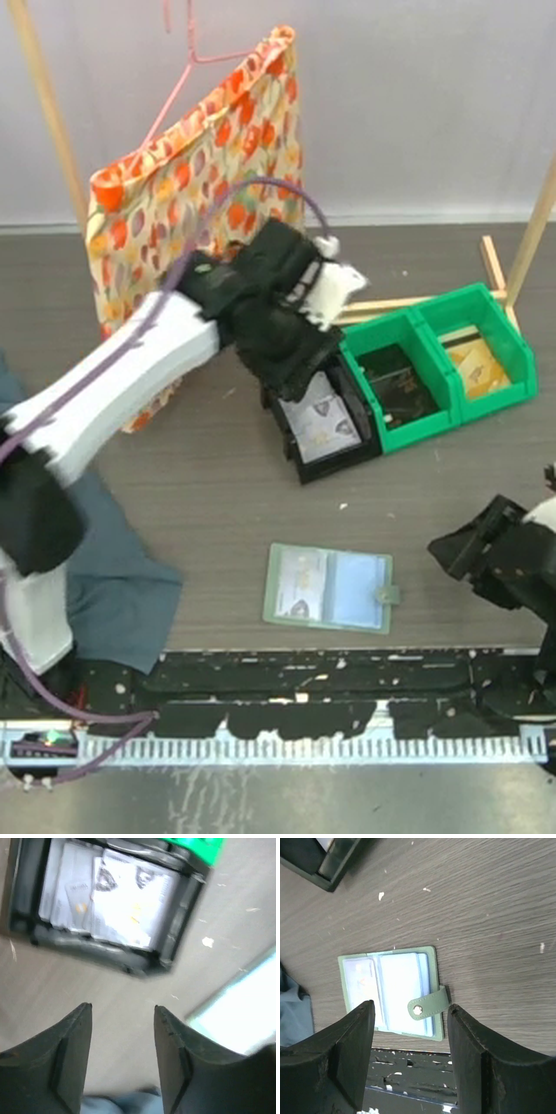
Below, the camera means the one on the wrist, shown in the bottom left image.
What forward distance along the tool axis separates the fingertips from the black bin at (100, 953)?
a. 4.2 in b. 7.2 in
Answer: a
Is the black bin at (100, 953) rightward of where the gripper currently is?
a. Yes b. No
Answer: b
